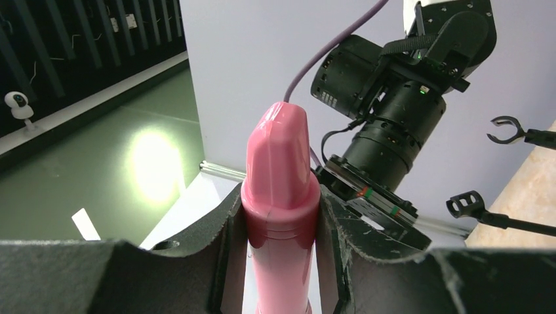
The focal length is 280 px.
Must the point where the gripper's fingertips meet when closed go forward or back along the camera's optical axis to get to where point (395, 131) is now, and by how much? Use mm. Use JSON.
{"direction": "forward", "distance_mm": 95}

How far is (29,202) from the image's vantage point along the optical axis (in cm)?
160.9

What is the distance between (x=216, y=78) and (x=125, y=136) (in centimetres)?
165.2

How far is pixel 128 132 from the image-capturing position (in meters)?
2.185

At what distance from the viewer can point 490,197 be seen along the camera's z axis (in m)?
0.819

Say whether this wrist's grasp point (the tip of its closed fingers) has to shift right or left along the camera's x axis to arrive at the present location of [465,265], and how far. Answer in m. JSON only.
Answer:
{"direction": "right", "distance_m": 0.022}

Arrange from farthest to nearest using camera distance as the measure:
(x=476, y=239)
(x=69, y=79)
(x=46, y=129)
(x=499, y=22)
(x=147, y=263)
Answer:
(x=69, y=79) > (x=46, y=129) > (x=476, y=239) > (x=499, y=22) > (x=147, y=263)

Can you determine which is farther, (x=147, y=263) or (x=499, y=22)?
(x=499, y=22)

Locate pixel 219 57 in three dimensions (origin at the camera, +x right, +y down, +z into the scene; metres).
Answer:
(-0.177, -0.278, 0.790)

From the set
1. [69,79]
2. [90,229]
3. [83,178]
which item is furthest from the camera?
[69,79]

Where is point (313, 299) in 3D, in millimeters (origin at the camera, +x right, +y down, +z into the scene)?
(79, 373, 733)

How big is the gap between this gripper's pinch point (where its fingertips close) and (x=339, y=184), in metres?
0.118

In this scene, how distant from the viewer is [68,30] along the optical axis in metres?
2.421

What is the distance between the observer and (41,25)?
7.544ft

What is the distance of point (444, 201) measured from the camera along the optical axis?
2.876 feet

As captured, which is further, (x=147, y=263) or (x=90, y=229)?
(x=90, y=229)

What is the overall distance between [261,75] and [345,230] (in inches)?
28.91

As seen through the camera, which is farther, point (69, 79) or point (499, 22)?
point (69, 79)

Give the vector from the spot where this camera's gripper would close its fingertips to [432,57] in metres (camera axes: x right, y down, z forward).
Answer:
(0.126, -0.104, 0.088)

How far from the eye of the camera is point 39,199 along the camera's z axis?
5.351 ft

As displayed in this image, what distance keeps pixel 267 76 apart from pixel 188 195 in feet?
1.505

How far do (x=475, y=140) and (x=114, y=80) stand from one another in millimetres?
2992

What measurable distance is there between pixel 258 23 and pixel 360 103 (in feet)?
1.761

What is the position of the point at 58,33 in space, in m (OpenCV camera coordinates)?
(-1.874, -1.039, 2.343)

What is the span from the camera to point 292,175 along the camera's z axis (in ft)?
0.360

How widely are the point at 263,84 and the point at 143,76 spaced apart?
8.152 ft

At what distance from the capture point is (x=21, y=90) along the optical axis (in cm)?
223.5
